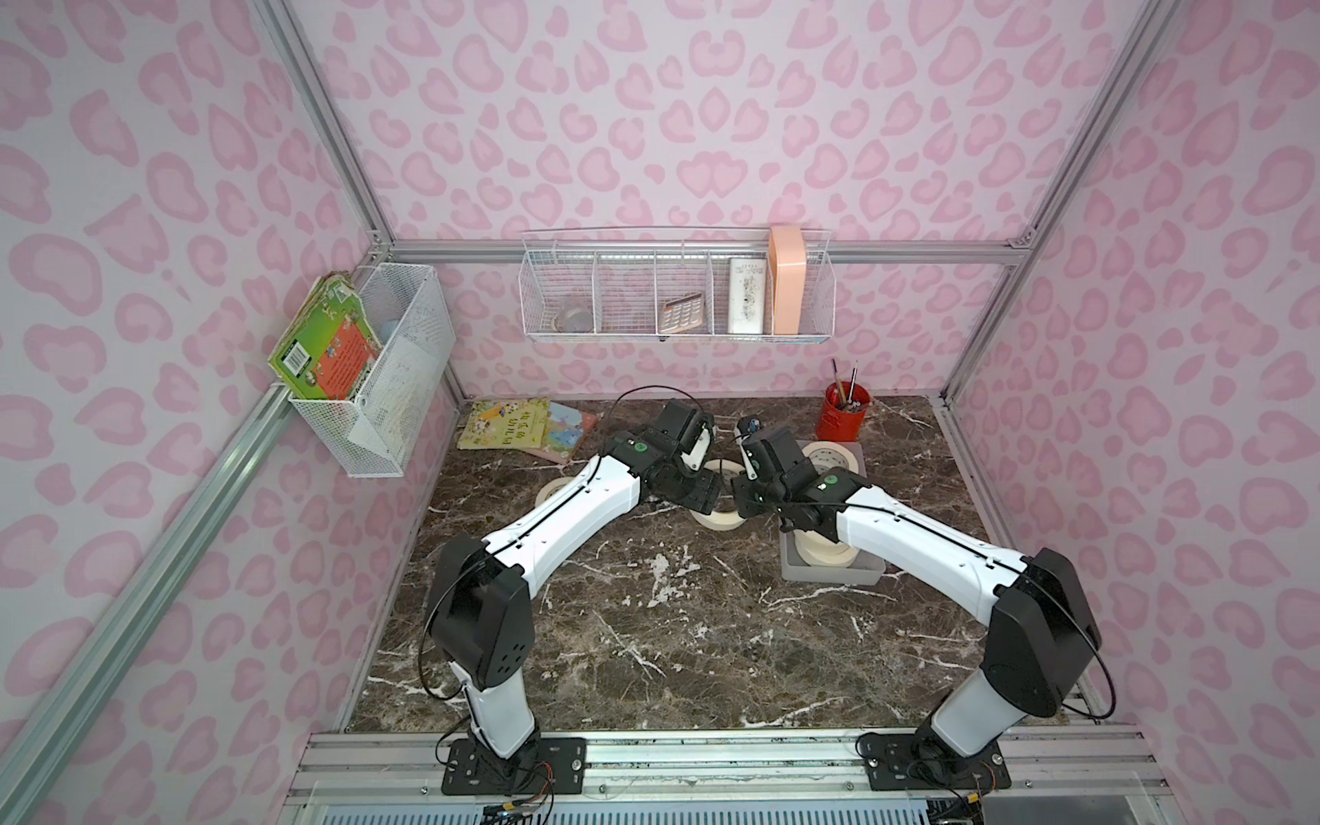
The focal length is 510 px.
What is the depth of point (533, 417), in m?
1.185
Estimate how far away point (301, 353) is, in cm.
68.1
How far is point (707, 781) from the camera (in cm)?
73.9
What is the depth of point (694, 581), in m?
0.939
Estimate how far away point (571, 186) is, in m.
0.905
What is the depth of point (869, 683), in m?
0.826
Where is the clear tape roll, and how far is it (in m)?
(566, 320), 0.950 m
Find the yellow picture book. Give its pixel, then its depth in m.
(493, 423), 1.182 m
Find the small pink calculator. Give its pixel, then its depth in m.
(684, 313), 0.958 m
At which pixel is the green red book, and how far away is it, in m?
(331, 345), 0.734 m
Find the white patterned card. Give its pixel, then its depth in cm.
(746, 314), 95.4 cm
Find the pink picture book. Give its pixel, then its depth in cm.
(568, 427), 115.9 cm
